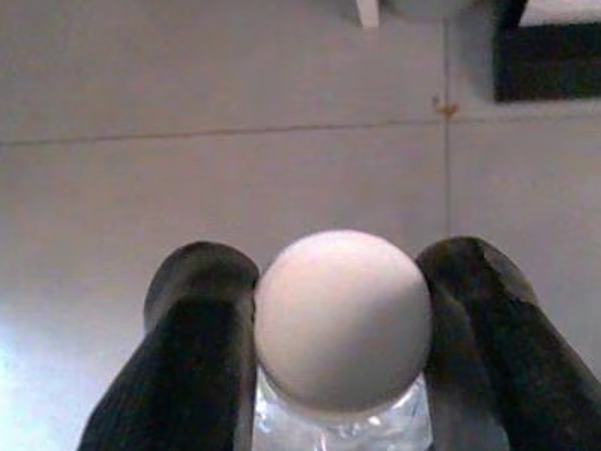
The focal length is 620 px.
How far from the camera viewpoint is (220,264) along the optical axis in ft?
0.288

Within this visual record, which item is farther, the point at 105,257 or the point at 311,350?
the point at 105,257

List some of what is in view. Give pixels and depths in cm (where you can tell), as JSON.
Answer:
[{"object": "pale tiled floor", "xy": [110, 81]}, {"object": "round white cap", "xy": [343, 319], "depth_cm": 8.4}]

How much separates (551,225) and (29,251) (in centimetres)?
57.7

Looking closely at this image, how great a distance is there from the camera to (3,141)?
0.732m

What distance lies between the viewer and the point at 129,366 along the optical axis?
68 mm

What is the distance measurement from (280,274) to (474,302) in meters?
0.028

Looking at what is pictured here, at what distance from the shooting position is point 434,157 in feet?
2.115

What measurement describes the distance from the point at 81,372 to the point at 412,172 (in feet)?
1.416

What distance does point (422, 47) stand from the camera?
64.9 centimetres

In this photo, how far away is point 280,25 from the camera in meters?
0.671

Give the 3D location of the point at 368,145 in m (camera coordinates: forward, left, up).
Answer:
(0.654, -0.071, 0.085)

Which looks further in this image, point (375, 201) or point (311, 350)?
point (375, 201)

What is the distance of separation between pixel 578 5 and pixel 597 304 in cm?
28.6

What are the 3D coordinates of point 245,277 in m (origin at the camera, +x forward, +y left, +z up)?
(0.087, 0.008, -0.007)

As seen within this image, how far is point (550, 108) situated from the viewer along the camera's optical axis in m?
0.634

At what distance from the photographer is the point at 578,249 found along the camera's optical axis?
2.039ft
